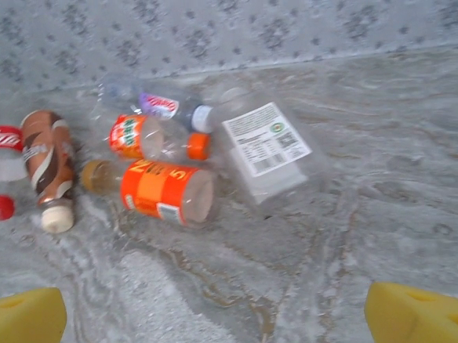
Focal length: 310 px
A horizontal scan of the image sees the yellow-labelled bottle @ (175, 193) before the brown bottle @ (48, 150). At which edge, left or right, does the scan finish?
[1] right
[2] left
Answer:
2
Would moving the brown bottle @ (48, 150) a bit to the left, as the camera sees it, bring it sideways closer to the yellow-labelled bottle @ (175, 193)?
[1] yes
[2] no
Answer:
2
